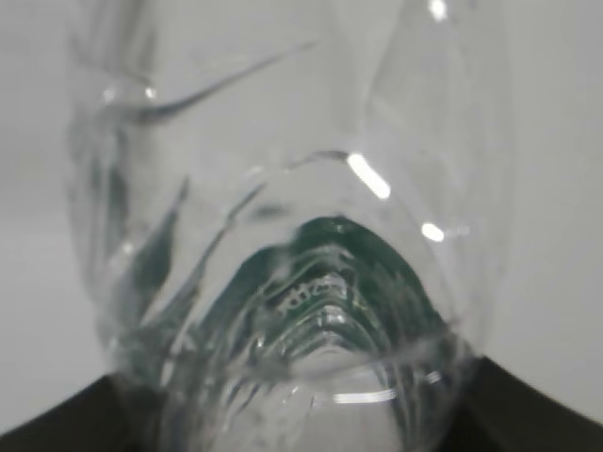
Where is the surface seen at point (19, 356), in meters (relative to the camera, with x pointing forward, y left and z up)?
(0.307, 0.187, -0.097)

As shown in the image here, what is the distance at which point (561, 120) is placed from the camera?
349 mm

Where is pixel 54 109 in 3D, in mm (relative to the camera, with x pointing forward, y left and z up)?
(261, 140, 56)

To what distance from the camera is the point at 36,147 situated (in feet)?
0.85

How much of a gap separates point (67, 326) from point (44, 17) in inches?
8.10

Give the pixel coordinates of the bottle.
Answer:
(292, 282)

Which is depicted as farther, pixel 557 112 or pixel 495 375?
pixel 557 112

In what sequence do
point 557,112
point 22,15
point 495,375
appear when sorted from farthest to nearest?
point 557,112, point 22,15, point 495,375

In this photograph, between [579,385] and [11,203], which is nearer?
[11,203]

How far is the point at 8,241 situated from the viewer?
268 mm

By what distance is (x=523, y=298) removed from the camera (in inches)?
14.01

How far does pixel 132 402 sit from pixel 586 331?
378 millimetres

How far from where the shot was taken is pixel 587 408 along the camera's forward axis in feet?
1.16

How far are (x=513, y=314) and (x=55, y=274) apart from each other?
329 millimetres

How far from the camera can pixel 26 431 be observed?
0.06 m

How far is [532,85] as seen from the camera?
13.72 inches

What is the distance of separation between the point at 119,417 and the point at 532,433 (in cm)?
5.7

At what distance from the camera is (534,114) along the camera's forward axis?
35.0 cm
